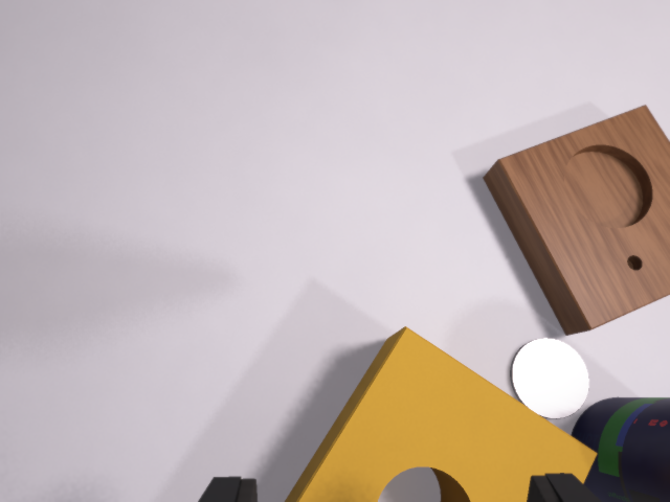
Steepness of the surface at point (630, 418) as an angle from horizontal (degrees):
90°
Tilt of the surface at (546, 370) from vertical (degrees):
90°
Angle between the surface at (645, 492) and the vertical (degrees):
0°
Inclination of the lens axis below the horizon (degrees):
74°
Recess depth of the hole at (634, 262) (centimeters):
0.5 cm
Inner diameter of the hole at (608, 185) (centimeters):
3.0 cm
